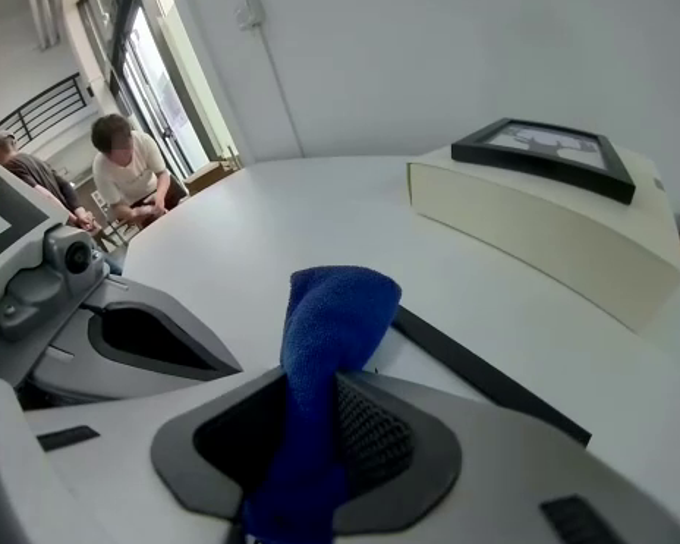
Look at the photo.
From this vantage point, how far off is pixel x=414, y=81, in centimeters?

37.3 cm

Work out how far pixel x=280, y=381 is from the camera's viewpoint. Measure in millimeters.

93 mm

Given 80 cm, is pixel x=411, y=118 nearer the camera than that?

Yes

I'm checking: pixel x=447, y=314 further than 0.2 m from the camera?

No

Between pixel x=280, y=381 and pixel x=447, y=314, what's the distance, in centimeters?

11.6 cm

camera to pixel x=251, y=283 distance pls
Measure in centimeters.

22.2 cm

